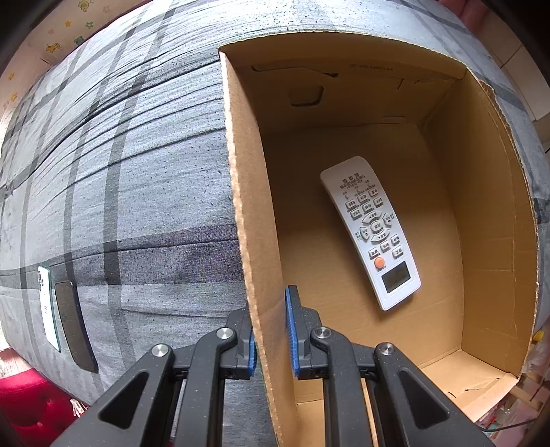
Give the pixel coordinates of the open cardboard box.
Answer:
(261, 213)
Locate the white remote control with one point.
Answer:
(373, 230)
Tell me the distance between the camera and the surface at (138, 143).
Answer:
21.5cm
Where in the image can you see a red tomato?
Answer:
There isn't a red tomato in this view.
